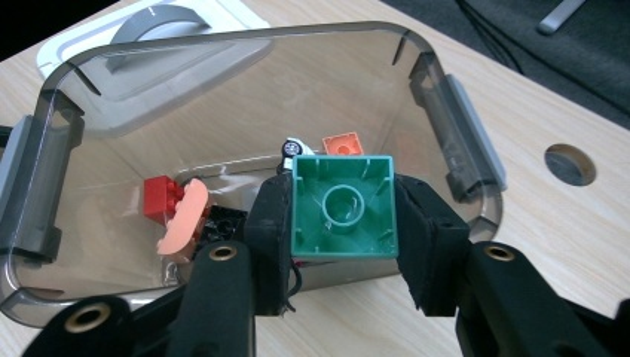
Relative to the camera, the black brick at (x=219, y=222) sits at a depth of 10 inches.
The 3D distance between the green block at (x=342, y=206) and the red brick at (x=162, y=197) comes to 8 inches.
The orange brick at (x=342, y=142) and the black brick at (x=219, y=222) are 5 inches apart.
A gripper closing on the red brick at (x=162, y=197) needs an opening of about 1 inch.
